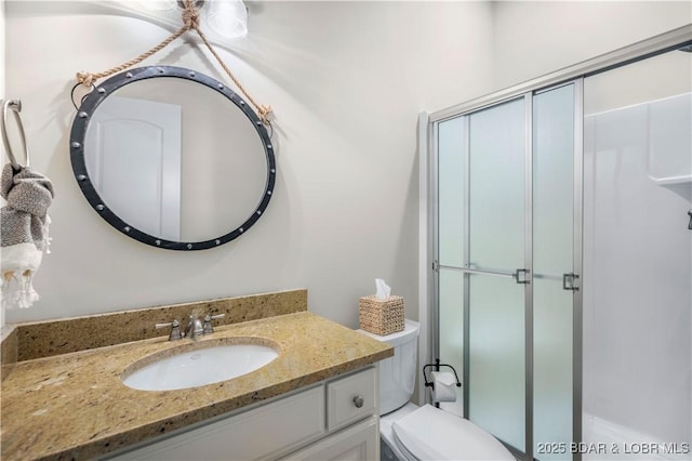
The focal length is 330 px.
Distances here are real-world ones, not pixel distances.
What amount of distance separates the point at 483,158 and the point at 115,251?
167 cm

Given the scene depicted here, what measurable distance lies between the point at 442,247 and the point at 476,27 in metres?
1.55

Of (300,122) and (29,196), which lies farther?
(300,122)

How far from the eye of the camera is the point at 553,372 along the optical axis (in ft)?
4.88

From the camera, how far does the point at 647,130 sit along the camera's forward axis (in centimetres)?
173

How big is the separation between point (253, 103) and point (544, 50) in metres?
1.95

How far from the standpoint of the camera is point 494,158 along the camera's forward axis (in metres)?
1.67

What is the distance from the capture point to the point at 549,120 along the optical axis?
1461 millimetres

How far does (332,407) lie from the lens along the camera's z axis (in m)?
0.88

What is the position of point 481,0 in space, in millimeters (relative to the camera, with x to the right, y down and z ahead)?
(931, -1576, 2240)

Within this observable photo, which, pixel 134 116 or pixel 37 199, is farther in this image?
pixel 134 116

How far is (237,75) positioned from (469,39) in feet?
5.49

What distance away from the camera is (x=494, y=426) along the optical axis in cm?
171

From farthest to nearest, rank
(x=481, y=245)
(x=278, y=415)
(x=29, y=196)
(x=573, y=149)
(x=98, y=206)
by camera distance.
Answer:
(x=481, y=245) → (x=573, y=149) → (x=98, y=206) → (x=278, y=415) → (x=29, y=196)

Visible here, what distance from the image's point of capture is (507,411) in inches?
65.1

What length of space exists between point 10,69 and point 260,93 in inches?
28.7

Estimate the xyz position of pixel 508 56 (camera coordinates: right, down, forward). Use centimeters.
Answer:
(113, -120, 226)

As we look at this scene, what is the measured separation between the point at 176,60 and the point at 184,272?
2.47ft

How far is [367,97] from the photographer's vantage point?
1657 mm

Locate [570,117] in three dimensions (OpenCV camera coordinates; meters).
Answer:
(0.95, -0.48, 1.39)

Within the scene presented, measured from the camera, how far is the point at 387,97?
68.4 inches

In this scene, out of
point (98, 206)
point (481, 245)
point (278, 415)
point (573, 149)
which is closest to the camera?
point (278, 415)

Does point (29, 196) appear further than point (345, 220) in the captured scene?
No
